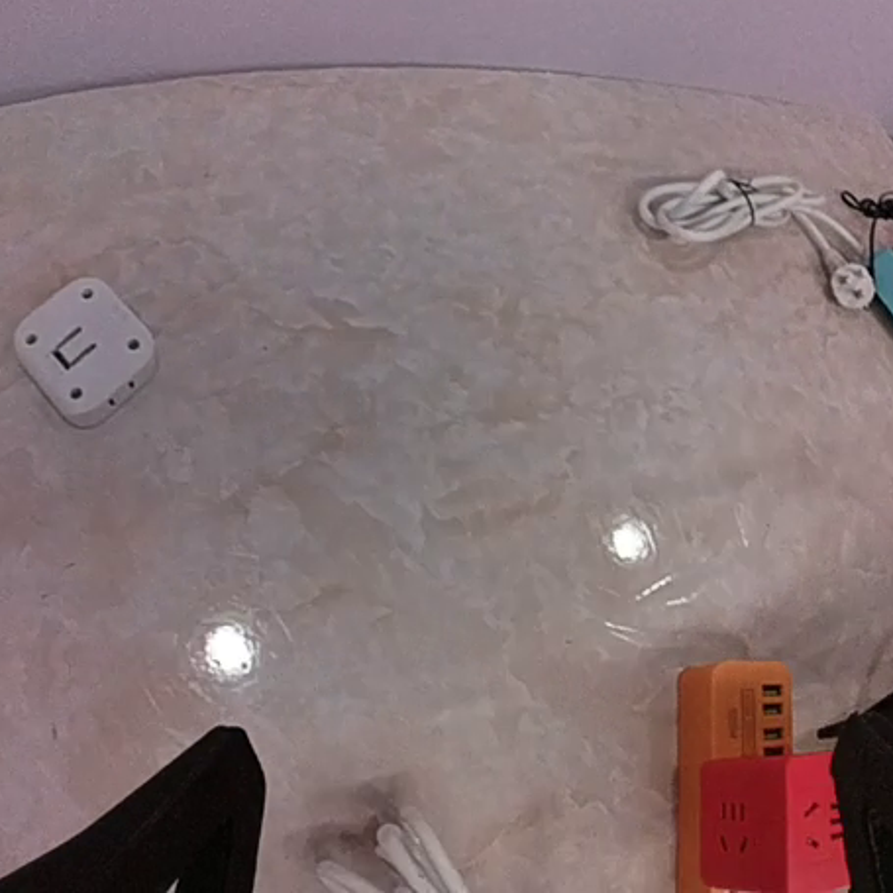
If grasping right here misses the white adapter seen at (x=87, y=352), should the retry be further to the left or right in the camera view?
left
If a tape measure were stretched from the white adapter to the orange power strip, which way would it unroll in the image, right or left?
right
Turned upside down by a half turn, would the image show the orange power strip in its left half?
yes
